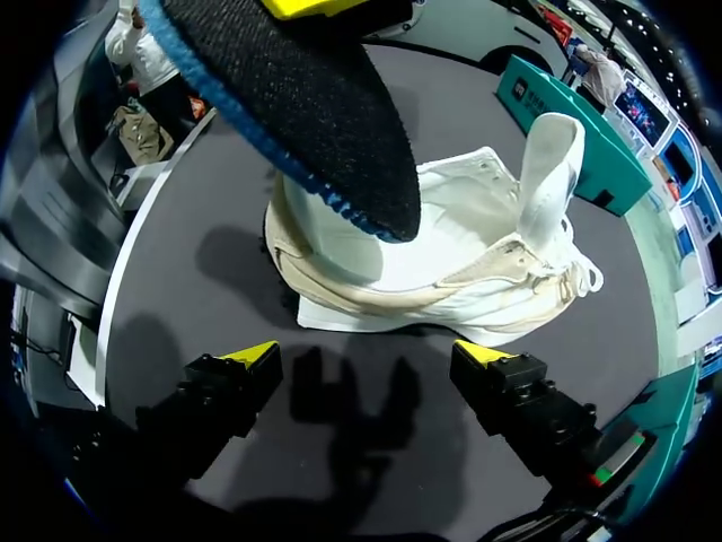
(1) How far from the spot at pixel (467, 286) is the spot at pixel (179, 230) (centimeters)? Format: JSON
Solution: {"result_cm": 28.4}
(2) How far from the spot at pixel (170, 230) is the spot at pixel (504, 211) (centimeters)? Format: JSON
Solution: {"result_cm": 33.7}
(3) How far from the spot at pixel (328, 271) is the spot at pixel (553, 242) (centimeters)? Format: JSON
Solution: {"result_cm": 13.2}
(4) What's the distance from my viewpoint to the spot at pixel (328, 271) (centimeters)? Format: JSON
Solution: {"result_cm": 11.0}
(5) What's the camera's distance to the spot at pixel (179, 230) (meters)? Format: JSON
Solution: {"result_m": 0.211}
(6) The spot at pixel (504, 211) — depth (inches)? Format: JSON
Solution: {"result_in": 6.2}
